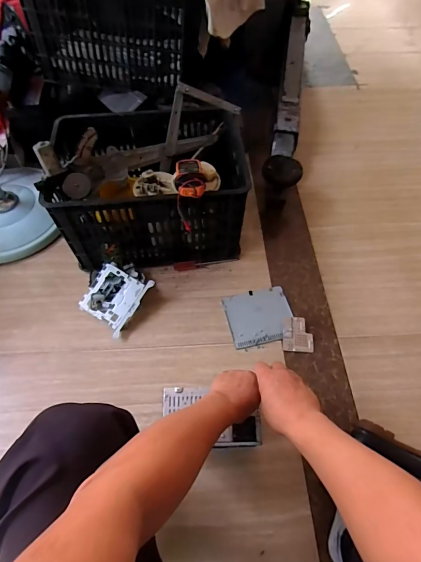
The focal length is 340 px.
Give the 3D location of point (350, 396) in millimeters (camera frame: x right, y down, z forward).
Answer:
(343, 282, 835)

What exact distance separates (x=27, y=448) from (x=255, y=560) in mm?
561

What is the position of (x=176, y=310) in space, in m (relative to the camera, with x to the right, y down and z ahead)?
(-0.096, 0.082, 0.956)

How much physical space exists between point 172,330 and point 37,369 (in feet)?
1.181

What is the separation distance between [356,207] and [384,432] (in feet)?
2.458

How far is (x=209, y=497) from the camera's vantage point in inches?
27.72

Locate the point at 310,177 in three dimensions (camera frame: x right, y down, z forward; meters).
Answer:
(0.368, -0.382, 1.255)

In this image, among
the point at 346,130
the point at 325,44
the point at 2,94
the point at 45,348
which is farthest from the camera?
the point at 325,44

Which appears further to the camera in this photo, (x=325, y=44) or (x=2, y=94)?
(x=325, y=44)

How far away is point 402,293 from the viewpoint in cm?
98.4

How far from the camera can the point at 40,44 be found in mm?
1031

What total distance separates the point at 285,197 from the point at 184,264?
433 millimetres

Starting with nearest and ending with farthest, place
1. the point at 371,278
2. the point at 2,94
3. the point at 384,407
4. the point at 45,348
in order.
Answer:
the point at 384,407
the point at 45,348
the point at 371,278
the point at 2,94

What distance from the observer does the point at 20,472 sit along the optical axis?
1.142ft

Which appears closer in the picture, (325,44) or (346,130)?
(346,130)

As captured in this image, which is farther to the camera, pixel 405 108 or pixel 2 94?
pixel 405 108

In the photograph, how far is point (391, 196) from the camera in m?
1.208

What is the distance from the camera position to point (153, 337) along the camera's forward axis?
91.2 centimetres

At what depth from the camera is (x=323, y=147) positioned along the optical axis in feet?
4.371

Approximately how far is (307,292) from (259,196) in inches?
15.87

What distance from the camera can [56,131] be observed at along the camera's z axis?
3.117ft

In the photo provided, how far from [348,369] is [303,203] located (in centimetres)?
58.6

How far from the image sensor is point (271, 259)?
104.7cm
